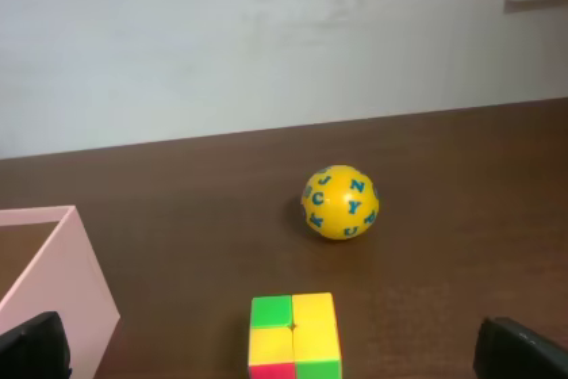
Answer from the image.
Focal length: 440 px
Q1. If I wanted my jaws lined up with the colour cube at (x=295, y=351), how far would I slide sideways? Measure in cm.
A1. right by 0.9 centimeters

Q2. distance from fingertips to the ball? Measure in cm.
A2. 26.7 centimeters

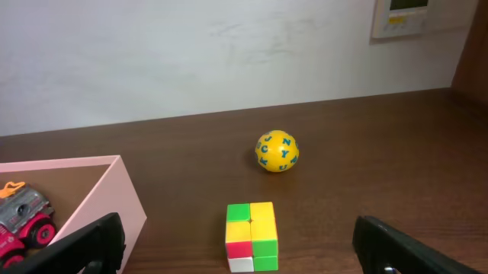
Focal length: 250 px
Q3. If I wanted my jaws lined up with the box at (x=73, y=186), how far would I slide sideways? Measure in cm.
A3. left by 20.9 centimeters

Q4. distance from fingertips to the ball? Measure in cm.
A4. 26.7 centimeters

